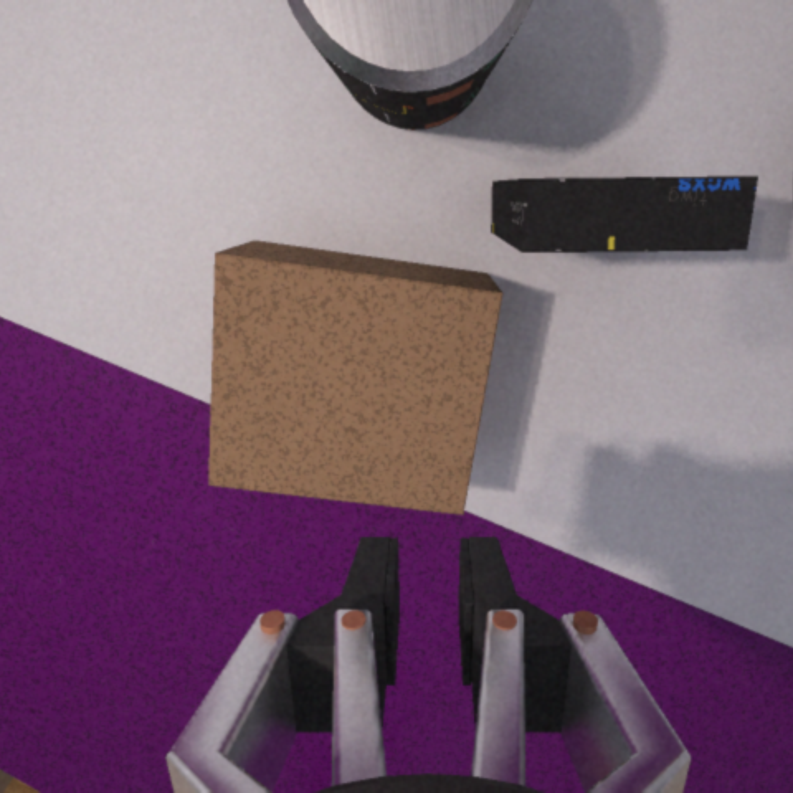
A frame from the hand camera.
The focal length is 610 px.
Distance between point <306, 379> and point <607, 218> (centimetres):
12.7
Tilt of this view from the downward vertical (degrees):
19
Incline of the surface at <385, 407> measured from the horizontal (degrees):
0
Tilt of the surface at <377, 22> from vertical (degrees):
90
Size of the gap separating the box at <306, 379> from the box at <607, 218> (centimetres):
1.8
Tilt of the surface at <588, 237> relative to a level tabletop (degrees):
0
